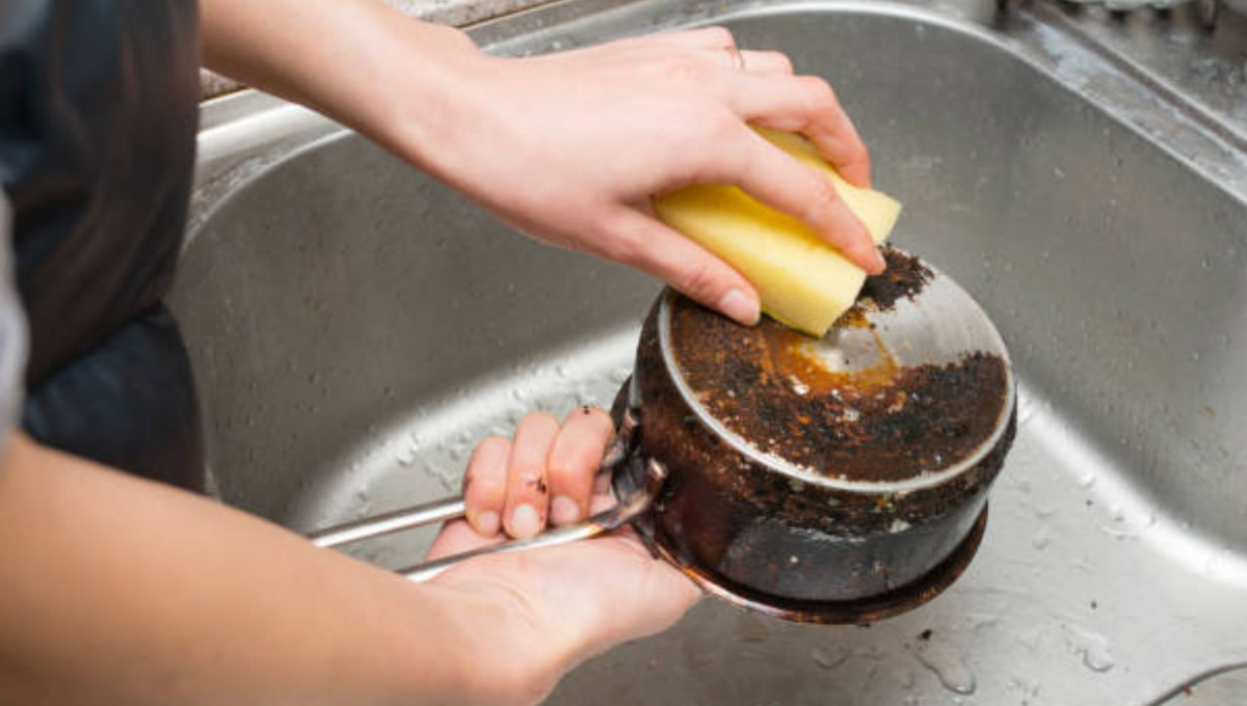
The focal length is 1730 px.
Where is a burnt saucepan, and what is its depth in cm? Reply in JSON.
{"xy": [800, 454], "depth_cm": 61.6}
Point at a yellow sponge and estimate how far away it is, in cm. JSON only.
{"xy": [780, 242], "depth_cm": 65.5}
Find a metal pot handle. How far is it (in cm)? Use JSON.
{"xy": [513, 544], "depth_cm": 67.9}
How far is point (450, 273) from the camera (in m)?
0.893
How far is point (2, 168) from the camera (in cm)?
48.4
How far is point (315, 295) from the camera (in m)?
0.845
